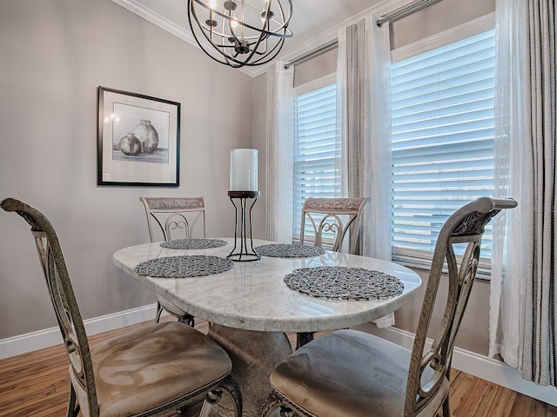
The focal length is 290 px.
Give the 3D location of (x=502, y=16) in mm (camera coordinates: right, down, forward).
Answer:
(1273, -1090, 1671)

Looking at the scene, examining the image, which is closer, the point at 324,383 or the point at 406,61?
the point at 324,383

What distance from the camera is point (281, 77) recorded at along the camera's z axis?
303cm

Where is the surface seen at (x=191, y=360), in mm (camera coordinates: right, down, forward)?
(-296, 522, 1005)

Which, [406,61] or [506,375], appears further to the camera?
[406,61]

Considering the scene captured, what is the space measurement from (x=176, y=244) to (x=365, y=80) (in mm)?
1848

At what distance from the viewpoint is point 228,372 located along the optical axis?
1034 mm

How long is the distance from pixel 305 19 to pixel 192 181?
6.01ft

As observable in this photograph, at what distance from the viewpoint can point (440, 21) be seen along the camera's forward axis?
2.00 m

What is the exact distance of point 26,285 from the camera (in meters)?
2.13

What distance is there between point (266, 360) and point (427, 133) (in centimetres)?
183

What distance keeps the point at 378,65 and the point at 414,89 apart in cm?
33

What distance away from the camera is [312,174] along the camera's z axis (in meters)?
2.93

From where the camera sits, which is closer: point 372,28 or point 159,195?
point 372,28

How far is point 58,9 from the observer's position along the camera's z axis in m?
2.23

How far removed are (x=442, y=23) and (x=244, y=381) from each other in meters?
2.47

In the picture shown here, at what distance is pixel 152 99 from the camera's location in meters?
2.71

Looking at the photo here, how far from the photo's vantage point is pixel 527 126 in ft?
5.17

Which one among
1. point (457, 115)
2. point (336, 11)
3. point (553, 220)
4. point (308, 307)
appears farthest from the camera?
point (336, 11)

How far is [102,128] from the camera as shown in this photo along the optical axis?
2.44 m

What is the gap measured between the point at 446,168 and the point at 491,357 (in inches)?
46.6

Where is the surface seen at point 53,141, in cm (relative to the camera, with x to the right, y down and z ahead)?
(-171, -51, 223)

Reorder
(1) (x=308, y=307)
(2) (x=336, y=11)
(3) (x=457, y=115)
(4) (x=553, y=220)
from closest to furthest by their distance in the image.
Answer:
1. (1) (x=308, y=307)
2. (4) (x=553, y=220)
3. (3) (x=457, y=115)
4. (2) (x=336, y=11)
